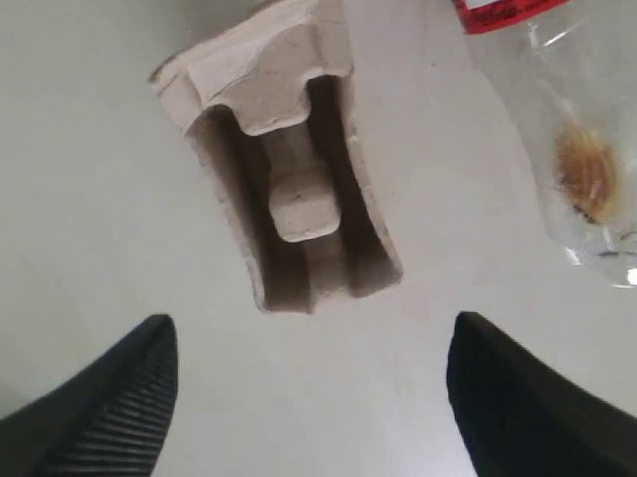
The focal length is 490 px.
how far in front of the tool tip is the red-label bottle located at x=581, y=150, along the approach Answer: Around 128mm.
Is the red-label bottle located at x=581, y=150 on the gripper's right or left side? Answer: Right.
